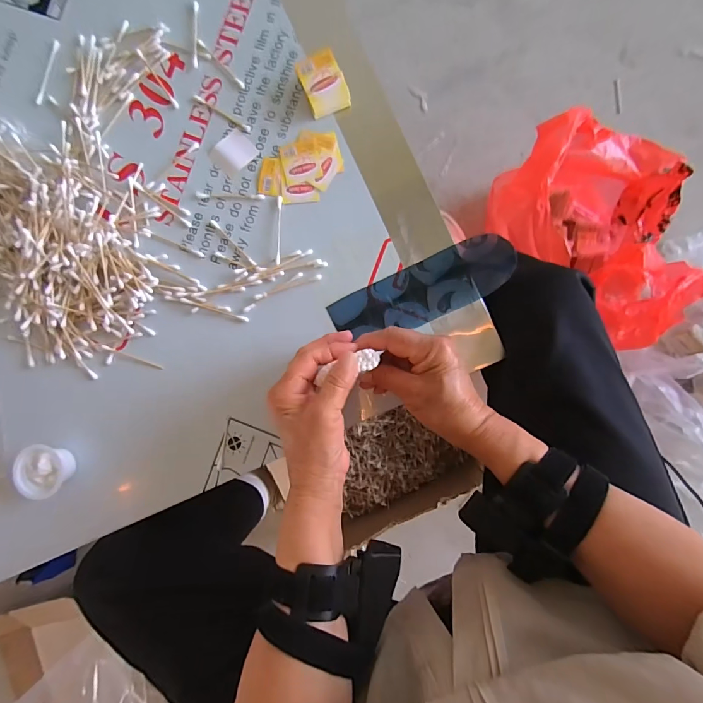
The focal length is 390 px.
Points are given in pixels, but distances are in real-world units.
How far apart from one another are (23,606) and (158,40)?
44.21 inches

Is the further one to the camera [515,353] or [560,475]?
[515,353]

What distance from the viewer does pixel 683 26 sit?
0.805 m

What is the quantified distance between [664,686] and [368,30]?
1.096 meters

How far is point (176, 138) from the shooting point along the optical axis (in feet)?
1.385

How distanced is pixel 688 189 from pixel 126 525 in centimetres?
116.7

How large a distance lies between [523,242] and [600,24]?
61.7 centimetres

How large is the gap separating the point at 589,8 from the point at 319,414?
1.091 meters

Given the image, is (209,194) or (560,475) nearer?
(560,475)

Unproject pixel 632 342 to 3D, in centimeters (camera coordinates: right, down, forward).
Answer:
(43.0, -1.4, 59.7)

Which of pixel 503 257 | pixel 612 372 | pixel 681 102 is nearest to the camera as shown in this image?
pixel 612 372

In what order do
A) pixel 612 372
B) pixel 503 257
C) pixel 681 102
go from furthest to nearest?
pixel 681 102 > pixel 503 257 > pixel 612 372

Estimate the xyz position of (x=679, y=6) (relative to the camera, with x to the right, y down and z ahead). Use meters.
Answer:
(0.678, -0.714, 0.807)

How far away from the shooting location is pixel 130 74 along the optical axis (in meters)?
0.424

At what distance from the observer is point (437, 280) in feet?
1.306

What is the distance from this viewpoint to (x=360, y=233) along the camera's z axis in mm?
407

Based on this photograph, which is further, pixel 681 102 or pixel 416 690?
pixel 681 102

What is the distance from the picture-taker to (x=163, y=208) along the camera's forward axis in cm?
42.1

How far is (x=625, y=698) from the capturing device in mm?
184

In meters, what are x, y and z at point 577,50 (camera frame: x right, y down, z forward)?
(0.481, -0.639, 0.828)

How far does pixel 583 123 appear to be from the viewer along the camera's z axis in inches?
23.29

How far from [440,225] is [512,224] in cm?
30.1

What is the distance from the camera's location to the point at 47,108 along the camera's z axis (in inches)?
17.01
